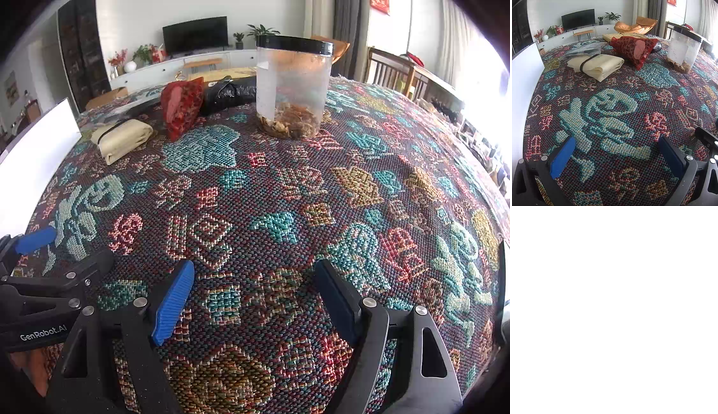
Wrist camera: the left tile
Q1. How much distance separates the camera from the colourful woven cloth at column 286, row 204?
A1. 152 mm

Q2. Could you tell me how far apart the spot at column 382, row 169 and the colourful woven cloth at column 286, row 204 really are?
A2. 128 mm

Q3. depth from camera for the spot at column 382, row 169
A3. 182 mm

